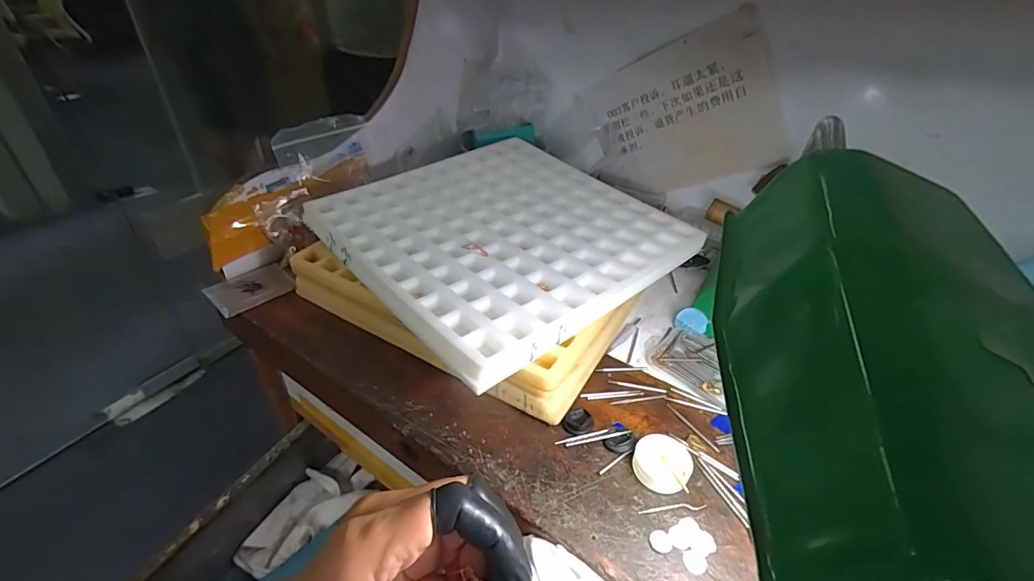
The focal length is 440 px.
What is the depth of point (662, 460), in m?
0.260
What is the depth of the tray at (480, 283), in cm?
38.8
